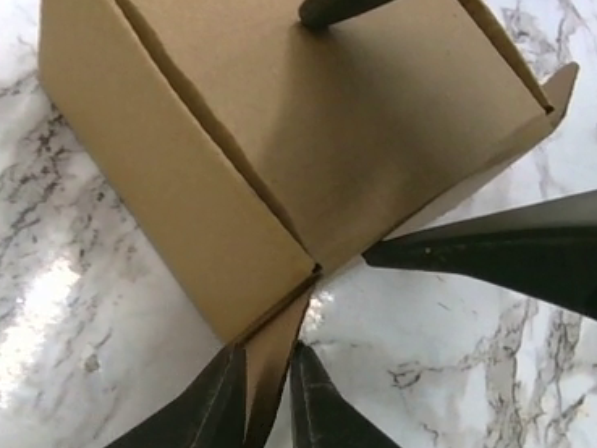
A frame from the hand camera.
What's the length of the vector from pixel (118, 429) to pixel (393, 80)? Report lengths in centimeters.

11.9 cm or so.

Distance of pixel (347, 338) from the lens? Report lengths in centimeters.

It's 20.7 cm away.

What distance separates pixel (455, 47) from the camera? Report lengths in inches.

The camera is 7.6 in from pixel (455, 47).

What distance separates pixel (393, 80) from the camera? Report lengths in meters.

About 0.174 m from the camera.

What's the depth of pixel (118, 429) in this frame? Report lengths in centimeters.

Somewhere near 16.5 cm.

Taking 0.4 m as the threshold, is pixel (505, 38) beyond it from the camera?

no

